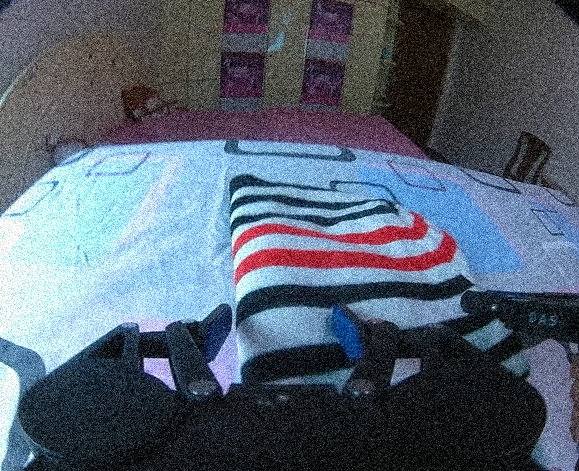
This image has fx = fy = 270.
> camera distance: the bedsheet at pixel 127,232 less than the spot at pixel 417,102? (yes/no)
yes
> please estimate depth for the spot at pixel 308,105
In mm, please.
2262 mm from the camera.
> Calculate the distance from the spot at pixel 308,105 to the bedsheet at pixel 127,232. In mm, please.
My estimate is 2413 mm.
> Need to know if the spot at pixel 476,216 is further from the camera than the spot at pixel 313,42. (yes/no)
no
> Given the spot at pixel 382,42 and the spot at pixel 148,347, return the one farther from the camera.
The spot at pixel 382,42, it's more distant.
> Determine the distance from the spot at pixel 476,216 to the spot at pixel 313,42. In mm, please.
Around 2279 mm, point to point.
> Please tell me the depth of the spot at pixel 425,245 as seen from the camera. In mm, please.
About 219 mm from the camera.
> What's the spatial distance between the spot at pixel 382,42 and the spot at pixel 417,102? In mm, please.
The distance is about 1100 mm.
